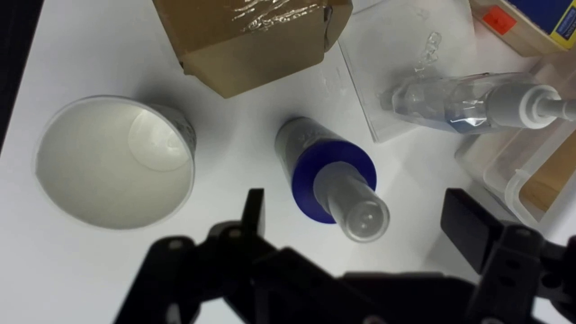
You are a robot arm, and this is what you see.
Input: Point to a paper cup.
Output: (112, 180)
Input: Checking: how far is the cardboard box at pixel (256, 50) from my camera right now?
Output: Close to 25.2 cm.
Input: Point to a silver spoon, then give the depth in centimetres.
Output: I can't answer that: there isn't a silver spoon in the photo.
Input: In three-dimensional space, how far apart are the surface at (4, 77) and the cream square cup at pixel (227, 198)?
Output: I can't see the cream square cup here.
